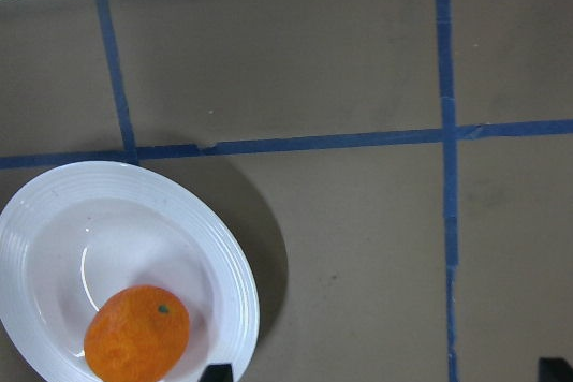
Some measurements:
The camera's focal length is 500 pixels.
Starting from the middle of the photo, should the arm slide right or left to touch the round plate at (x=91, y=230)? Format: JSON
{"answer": "left"}
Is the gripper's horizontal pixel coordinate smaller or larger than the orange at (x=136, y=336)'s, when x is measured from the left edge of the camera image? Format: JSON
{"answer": "larger"}
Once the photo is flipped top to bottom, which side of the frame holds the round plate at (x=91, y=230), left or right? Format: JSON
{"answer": "left"}
